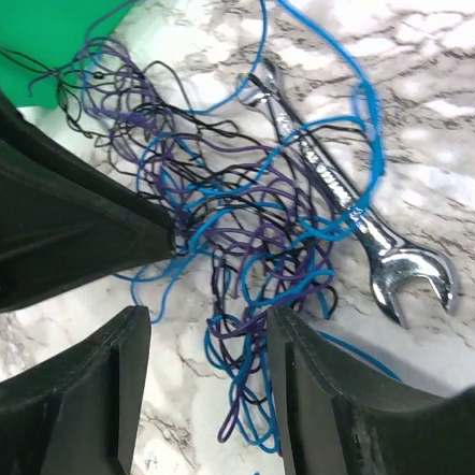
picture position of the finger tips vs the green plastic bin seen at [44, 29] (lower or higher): Lower.
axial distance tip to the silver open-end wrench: 19 mm.
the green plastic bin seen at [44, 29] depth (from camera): 278 mm.
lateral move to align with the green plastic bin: Left 113 mm.
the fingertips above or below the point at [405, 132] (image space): Below.
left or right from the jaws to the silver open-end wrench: Right.
